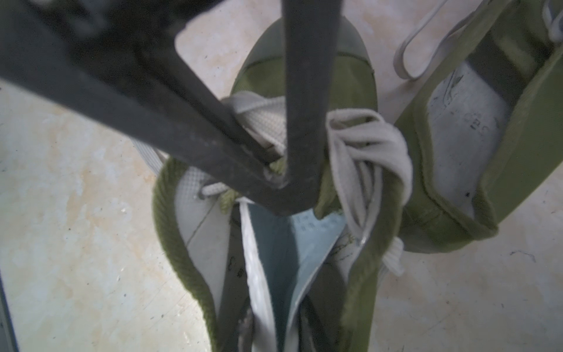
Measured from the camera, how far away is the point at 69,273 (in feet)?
0.520

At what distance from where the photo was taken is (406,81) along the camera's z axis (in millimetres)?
171

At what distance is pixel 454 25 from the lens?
179 mm

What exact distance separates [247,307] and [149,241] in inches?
4.75

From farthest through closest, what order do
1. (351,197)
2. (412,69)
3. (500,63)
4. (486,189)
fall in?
1. (412,69)
2. (500,63)
3. (486,189)
4. (351,197)

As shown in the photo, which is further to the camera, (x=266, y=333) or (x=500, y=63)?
(x=500, y=63)

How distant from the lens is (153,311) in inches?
5.85

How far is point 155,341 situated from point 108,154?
0.150 m

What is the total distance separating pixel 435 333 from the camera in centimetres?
13.3

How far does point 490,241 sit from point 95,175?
12.63 inches

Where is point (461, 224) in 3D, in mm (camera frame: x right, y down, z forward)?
(85, 17, 92)

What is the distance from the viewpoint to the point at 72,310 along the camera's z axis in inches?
6.01

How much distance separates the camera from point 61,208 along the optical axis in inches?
6.69

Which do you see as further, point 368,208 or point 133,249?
point 133,249

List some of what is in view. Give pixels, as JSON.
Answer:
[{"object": "light-blue insole", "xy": [304, 241]}, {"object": "tongue", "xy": [322, 194]}]

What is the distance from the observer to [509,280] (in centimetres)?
13.7

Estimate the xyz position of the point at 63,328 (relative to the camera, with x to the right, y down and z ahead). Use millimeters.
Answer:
(-165, 102, 151)
